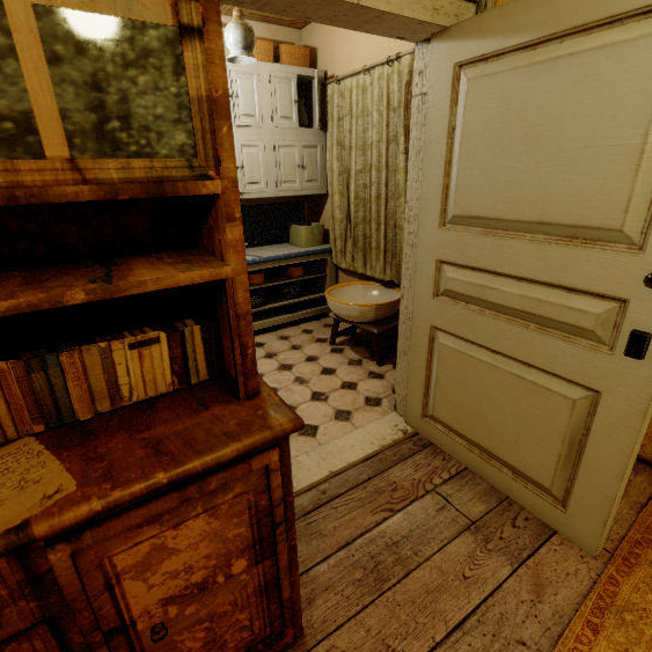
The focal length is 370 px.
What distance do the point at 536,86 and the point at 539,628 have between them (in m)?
1.97

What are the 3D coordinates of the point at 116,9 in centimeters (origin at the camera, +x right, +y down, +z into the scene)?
(-38, -57, 65)

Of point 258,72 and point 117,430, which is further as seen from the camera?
point 258,72

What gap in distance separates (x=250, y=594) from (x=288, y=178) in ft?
11.2

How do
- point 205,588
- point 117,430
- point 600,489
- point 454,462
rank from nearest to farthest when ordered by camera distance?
point 117,430
point 205,588
point 600,489
point 454,462

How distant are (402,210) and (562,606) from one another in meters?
2.55

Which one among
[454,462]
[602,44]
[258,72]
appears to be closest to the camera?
[602,44]

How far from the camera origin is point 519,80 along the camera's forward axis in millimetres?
1398

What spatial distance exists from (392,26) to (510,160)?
2.46 ft

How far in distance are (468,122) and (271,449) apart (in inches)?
61.1

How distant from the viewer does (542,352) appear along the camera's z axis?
157 cm

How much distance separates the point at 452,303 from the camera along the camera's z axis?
6.25 ft

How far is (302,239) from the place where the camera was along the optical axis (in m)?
3.97

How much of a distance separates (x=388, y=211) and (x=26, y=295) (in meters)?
2.87

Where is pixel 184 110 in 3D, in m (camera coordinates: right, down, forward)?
(-0.30, -0.45, 0.76)

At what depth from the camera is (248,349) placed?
1022 mm

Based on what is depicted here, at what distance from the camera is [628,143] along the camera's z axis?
118cm

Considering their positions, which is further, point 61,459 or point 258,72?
point 258,72

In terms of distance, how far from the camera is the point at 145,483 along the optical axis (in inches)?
31.3

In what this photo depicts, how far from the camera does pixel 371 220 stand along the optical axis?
3.38 m

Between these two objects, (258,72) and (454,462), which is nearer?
(454,462)

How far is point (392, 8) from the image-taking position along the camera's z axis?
140 centimetres

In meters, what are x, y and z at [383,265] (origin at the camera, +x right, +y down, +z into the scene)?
(0.52, -0.55, 3.38)
